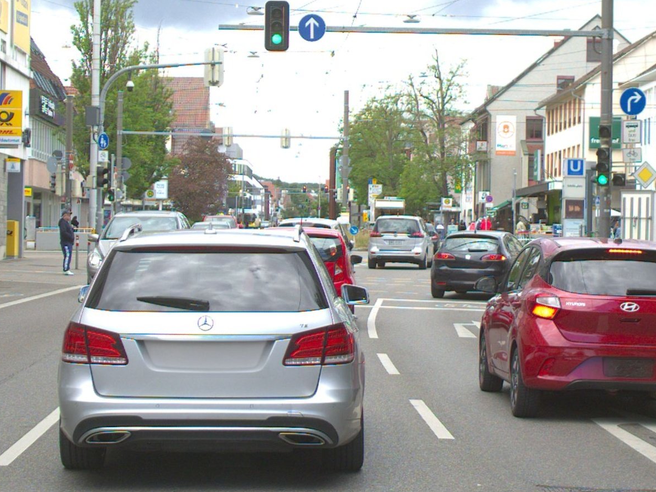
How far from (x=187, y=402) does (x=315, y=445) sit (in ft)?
2.40

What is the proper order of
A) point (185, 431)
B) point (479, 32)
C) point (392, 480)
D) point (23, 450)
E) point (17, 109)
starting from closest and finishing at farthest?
1. point (185, 431)
2. point (392, 480)
3. point (23, 450)
4. point (479, 32)
5. point (17, 109)

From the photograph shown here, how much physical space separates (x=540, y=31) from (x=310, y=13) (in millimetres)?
4833

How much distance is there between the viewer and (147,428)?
1012cm

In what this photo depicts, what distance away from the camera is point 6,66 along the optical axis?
58.2m

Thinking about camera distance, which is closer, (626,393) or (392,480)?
(392,480)

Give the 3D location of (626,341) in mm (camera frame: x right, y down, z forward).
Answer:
(2296, 731, 14645)

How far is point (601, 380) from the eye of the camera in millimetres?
14568

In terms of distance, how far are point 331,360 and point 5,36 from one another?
4775cm

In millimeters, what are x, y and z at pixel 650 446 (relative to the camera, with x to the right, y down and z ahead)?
(2350, 1448, 13875)

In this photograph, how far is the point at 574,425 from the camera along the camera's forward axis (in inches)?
589

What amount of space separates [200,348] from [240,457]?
0.66m

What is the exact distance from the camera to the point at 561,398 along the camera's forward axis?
14633 millimetres

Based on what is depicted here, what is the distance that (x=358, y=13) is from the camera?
130 ft

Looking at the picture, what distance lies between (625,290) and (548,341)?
2.34 feet

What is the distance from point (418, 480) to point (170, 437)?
189 cm

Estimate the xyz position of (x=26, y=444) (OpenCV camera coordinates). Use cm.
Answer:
(-208, 136, 1306)

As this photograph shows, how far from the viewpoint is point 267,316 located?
10256 millimetres

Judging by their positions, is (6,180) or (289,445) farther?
(6,180)

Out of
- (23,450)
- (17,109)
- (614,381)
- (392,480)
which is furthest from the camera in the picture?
(17,109)

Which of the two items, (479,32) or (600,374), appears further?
(479,32)

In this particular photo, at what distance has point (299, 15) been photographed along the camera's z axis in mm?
39352

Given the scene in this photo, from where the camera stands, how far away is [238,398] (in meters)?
10.2
